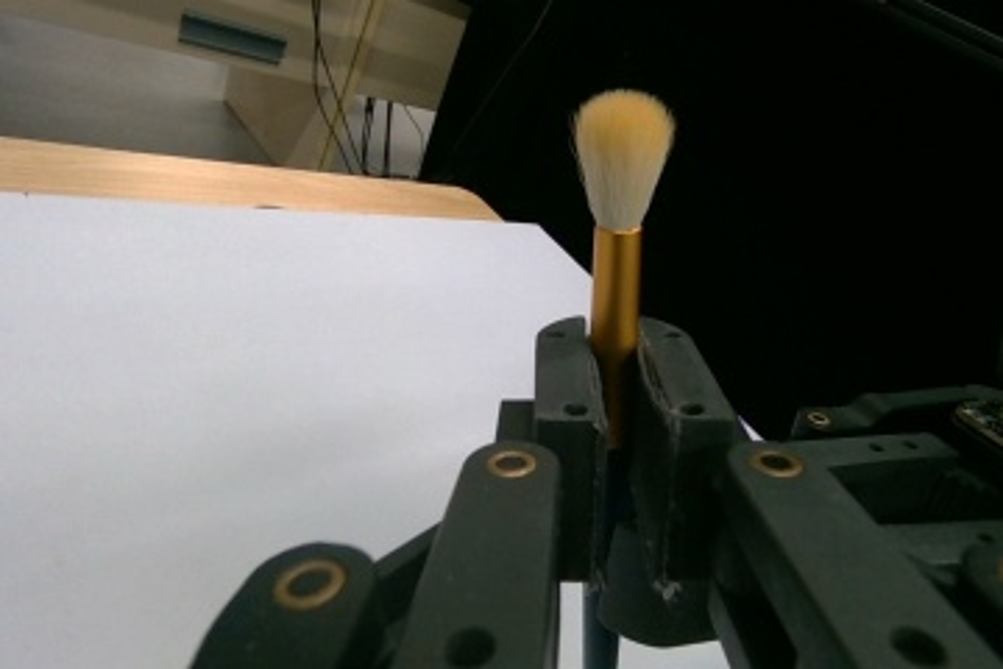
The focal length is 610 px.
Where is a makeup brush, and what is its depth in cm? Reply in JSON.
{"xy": [622, 118], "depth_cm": 8.6}
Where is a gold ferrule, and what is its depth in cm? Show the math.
Location: (617, 243)
Endpoints: (608, 419), (619, 232)
Size in the image = √((619 - 608)² + (419 - 232)²) = 187 px
Actual size ≈ 3.1 cm
Distance from the camera = focal length · actual size / size in the image = 610 · 3.1 / 187 = 10.1 cm
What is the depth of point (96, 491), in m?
0.213
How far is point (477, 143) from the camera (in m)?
1.442
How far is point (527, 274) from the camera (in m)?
0.507
